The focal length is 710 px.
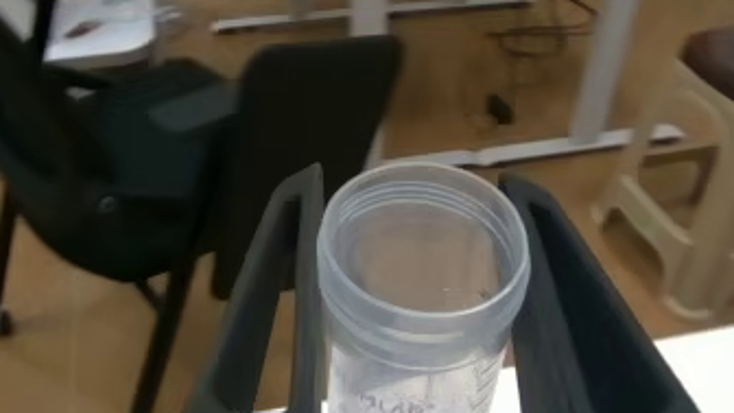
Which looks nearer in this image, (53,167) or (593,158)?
(53,167)

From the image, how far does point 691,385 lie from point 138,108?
912 mm

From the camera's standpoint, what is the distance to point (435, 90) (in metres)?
2.141

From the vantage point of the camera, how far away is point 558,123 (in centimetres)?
200.7

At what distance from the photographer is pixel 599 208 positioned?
1643 millimetres

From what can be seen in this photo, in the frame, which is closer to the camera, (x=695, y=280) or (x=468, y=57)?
(x=695, y=280)

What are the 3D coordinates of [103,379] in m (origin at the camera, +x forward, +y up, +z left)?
(1.288, -0.321, 0.490)

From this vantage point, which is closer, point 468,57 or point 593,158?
point 593,158

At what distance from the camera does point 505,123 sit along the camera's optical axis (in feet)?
6.566

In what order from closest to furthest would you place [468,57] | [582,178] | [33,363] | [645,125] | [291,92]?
[291,92]
[33,363]
[645,125]
[582,178]
[468,57]

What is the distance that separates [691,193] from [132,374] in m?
1.365

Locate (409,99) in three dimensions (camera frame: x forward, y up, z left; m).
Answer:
(2.092, 0.314, -0.124)

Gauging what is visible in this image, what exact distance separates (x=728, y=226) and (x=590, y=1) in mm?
1610

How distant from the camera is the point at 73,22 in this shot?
178.1 centimetres

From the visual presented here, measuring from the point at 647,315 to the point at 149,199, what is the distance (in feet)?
3.466

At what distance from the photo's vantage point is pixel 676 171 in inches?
71.47

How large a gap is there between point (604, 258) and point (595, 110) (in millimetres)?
433

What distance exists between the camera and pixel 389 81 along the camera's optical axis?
2.920 ft

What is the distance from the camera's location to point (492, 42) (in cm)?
240.3

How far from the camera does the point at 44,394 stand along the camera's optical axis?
49.36 inches

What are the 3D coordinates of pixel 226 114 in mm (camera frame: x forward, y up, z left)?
(754, 98, 151)

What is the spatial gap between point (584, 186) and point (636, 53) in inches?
32.63

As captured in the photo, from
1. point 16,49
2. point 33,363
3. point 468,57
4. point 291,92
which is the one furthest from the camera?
point 468,57
